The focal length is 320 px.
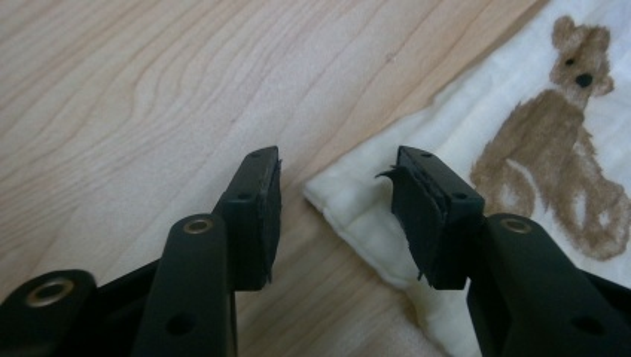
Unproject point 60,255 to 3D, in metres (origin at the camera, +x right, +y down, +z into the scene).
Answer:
(-0.083, 0.025, 0.104)

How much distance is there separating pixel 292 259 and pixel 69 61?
10.9cm

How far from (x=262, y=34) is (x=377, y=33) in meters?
0.044

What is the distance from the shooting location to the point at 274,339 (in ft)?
0.334

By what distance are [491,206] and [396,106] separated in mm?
47

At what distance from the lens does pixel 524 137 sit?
0.378 ft

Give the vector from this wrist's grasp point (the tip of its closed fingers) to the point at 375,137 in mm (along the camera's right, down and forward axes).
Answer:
(12, -17, 4)

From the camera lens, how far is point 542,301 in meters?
0.051

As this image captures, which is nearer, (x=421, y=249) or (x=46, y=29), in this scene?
(x=421, y=249)

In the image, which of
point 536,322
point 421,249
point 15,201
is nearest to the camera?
point 536,322

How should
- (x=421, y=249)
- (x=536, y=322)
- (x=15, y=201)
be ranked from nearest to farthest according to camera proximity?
1. (x=536, y=322)
2. (x=421, y=249)
3. (x=15, y=201)

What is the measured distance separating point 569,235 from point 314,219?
0.272 ft

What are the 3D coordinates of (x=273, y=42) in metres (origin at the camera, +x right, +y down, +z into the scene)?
(-0.016, -0.051, 0.121)

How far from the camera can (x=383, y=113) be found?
0.117 m

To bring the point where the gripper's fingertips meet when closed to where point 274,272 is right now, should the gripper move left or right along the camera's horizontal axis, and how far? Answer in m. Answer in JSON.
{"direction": "left", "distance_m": 0.023}

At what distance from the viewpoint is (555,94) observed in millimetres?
120

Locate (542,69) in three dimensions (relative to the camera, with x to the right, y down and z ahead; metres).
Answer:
(0.086, -0.042, 0.122)

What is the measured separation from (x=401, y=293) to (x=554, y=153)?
0.074 meters

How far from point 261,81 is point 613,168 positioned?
0.131 meters

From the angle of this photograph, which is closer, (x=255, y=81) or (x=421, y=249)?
(x=421, y=249)

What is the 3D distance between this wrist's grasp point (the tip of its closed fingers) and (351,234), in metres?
0.017

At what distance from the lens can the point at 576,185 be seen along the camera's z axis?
0.370 ft

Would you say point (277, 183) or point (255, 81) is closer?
point (277, 183)

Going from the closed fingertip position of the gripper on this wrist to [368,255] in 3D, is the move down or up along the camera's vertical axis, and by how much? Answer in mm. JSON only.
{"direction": "down", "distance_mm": 23}

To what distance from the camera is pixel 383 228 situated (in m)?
0.106

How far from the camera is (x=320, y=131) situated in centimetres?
11.5

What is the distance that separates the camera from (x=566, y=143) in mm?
115
